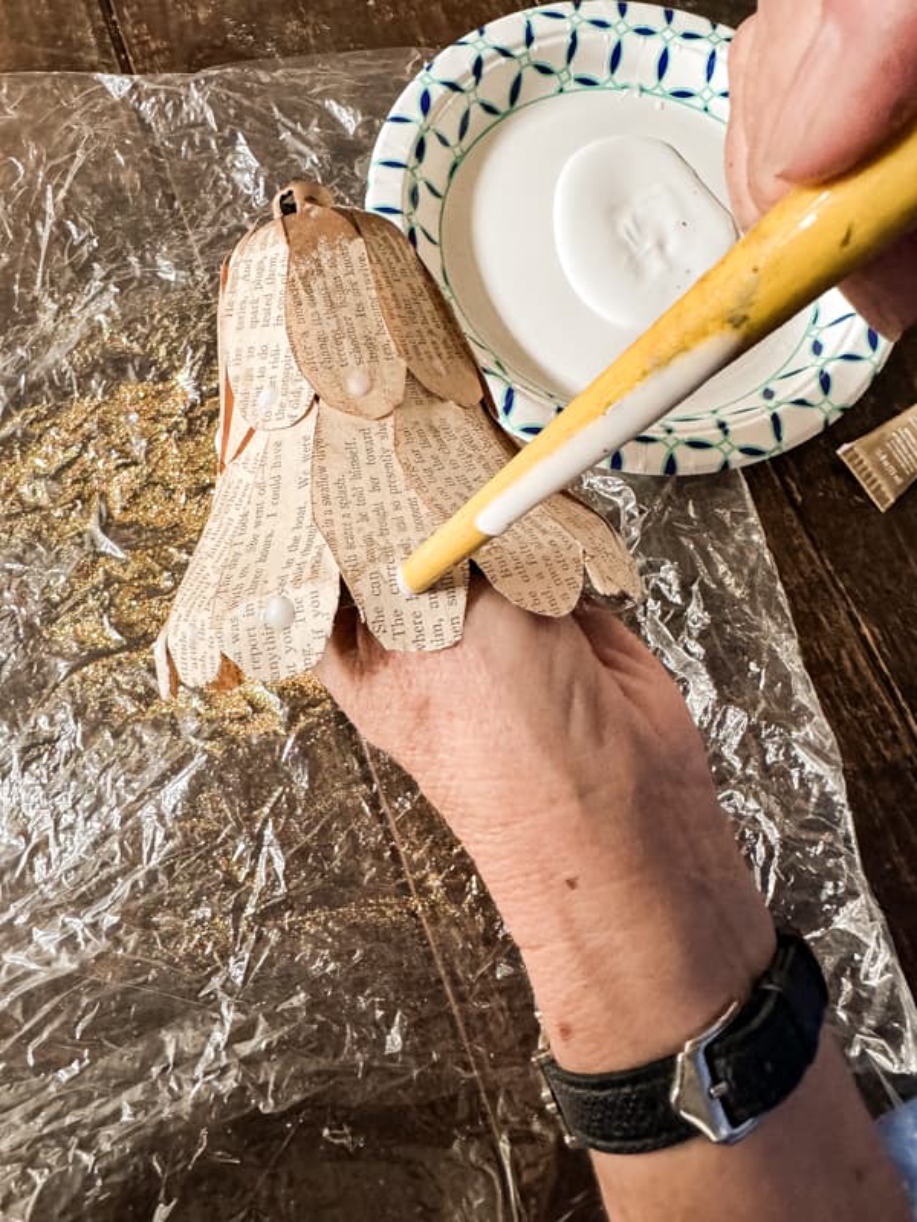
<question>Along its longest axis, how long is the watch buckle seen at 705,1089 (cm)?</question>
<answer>Probably 2.2 cm.</answer>
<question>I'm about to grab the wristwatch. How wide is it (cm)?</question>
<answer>My estimate is 2.2 cm.</answer>
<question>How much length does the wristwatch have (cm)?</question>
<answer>My estimate is 6.0 cm.</answer>
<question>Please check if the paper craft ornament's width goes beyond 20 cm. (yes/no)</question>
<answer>no</answer>
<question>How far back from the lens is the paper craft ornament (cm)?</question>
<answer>31.9 cm or so.</answer>
